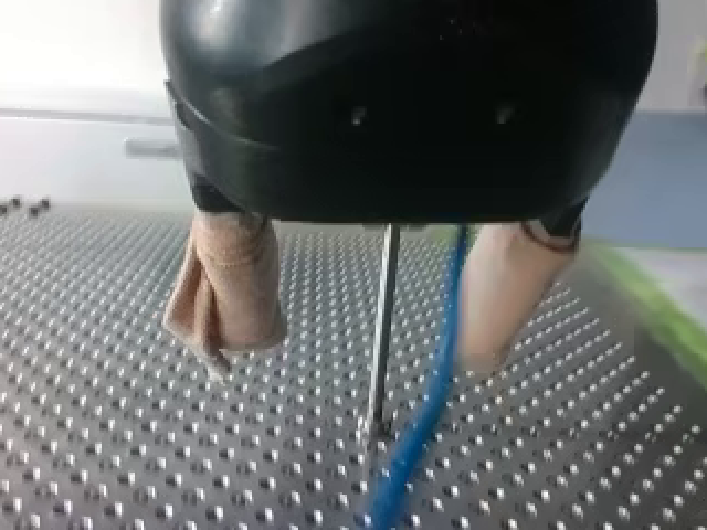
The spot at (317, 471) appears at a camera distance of 30.3 centimeters.
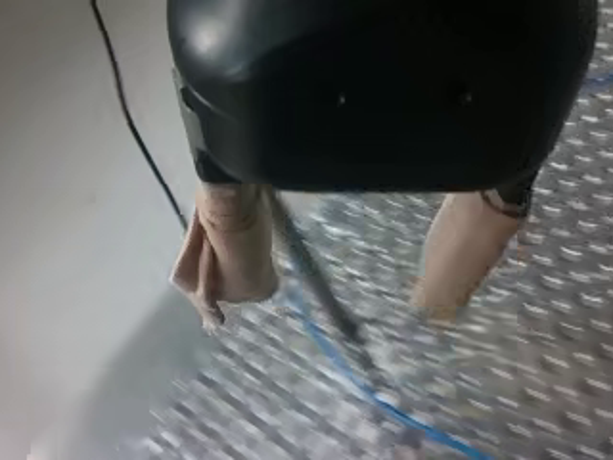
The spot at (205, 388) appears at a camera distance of 32.9 centimeters.
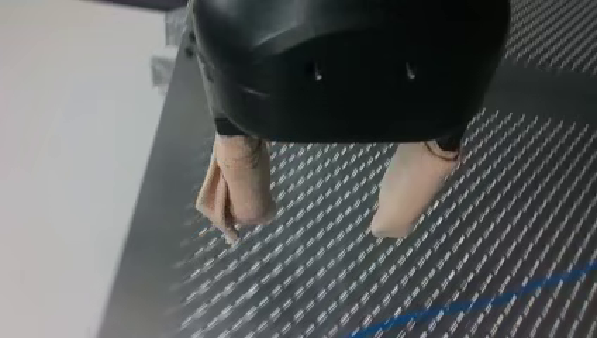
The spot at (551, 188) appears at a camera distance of 51.9 centimeters.
